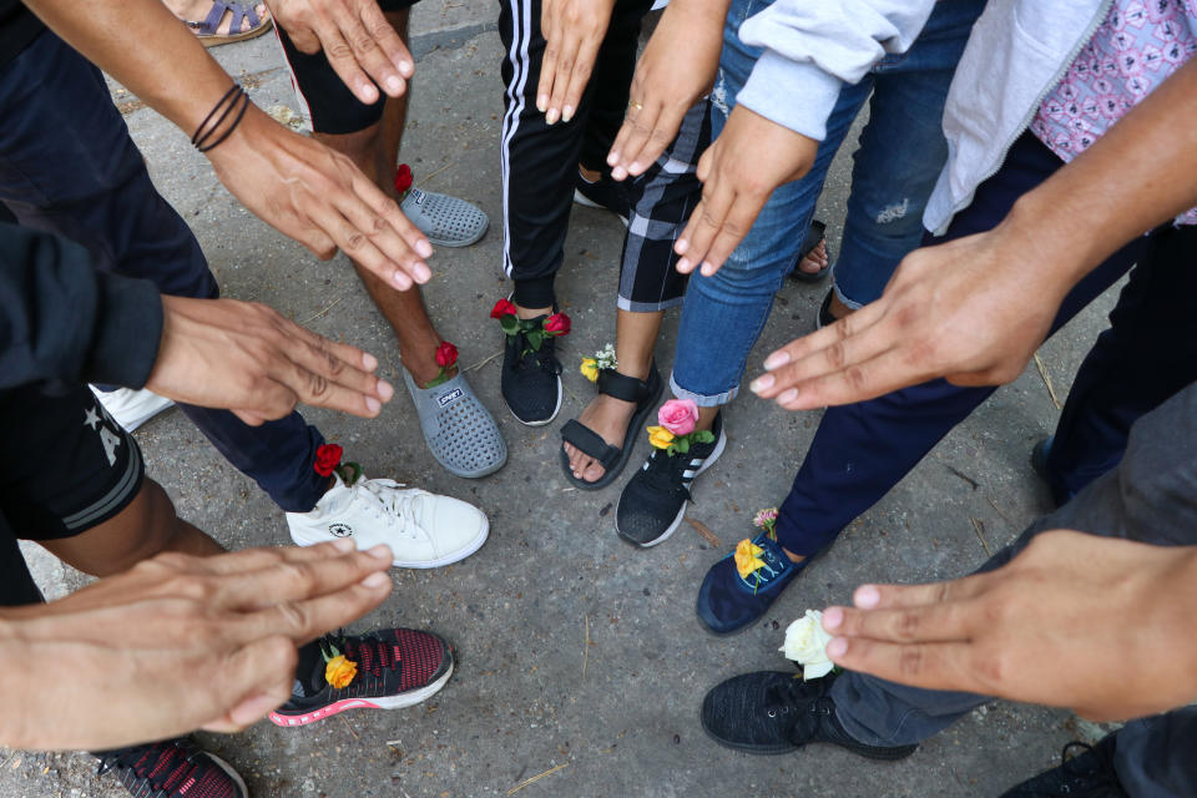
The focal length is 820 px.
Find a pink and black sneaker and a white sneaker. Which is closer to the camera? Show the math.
Pink and black sneaker: pixel (368, 675), depth ≈ 98.7 cm
White sneaker: pixel (394, 523), depth ≈ 109.4 cm
Comparison: 98.7 < 109.4
Answer: pink and black sneaker
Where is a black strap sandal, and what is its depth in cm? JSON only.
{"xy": [634, 427], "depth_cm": 123.3}
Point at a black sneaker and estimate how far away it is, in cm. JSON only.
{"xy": [782, 716], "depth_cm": 97.4}
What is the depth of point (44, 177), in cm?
81.9
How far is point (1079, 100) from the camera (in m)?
0.677
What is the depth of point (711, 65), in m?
0.857
